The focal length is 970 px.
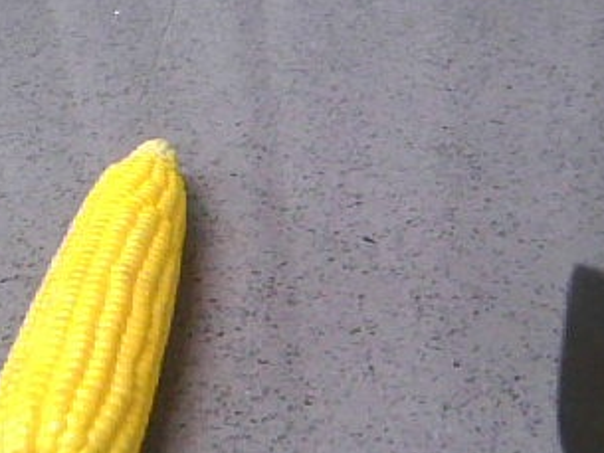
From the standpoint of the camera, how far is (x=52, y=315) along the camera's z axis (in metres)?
0.332

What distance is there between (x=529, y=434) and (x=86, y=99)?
0.302 m

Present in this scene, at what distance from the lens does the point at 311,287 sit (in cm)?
40.0

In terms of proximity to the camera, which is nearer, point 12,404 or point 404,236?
point 12,404

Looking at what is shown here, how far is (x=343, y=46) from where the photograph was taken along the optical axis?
1.802 ft

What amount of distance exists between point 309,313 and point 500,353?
0.238 feet

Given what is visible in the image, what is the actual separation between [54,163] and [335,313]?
0.586 ft

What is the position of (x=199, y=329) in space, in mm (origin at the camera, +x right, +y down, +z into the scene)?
(-40, 40, 387)

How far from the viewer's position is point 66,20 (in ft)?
1.980

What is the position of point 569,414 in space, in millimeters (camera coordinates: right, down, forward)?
(32, 22, 123)

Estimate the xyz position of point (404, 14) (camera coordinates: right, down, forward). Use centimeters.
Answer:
(6.1, -12.5, 57.2)

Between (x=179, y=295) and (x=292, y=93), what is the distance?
156mm

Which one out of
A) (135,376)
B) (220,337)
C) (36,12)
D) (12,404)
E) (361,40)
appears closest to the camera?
(12,404)

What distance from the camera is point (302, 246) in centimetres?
42.1

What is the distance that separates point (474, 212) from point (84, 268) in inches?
6.85

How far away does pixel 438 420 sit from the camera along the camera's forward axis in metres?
0.347

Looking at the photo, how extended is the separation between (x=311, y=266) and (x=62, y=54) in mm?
247

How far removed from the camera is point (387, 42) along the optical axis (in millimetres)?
549

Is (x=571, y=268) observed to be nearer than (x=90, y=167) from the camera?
Yes

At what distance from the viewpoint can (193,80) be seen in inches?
21.01

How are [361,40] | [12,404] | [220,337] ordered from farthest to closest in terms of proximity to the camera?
[361,40] → [220,337] → [12,404]

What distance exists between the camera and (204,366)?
0.373 meters

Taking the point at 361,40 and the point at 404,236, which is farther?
the point at 361,40
